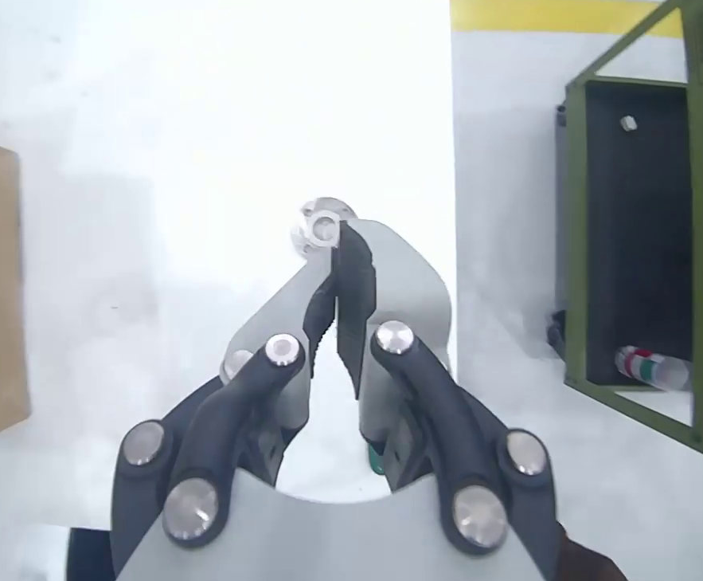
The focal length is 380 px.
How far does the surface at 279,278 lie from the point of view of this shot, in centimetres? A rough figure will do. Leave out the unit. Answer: 32
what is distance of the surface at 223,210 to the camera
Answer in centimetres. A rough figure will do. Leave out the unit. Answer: 32
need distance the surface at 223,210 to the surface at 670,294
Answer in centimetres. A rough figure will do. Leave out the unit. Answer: 93
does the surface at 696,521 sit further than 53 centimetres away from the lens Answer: Yep
